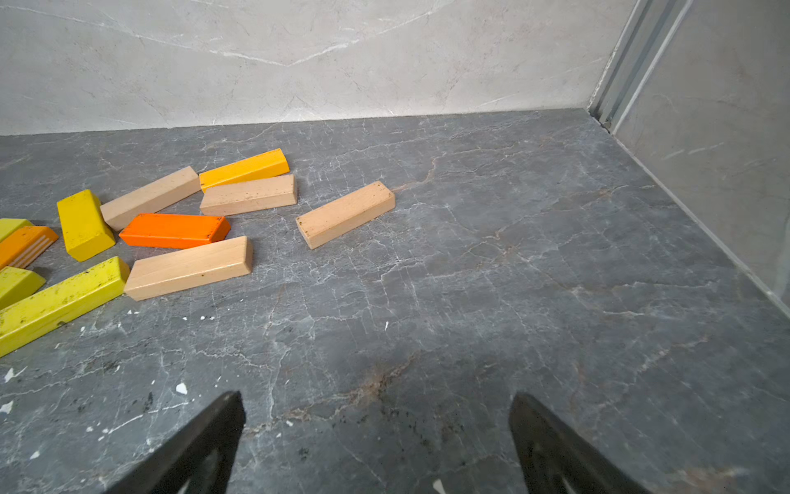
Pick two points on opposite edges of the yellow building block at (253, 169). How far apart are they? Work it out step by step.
Actual span ~ 8.9 cm
Endpoints: (201, 186), (285, 159)
Apparent span = sqrt((285 - 201)**2 + (186 - 159)**2) = 88 px
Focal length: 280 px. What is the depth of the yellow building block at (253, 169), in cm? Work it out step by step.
Distance = focal length * actual span / apparent span = 280 * 8.9 / 88 = 28.3 cm
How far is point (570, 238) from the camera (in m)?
0.230
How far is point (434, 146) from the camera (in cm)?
33.1
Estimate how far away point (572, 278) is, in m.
0.206
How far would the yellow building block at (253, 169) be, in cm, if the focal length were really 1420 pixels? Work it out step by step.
Distance = focal length * actual span / apparent span = 1420 * 8.9 / 88 = 143.6 cm
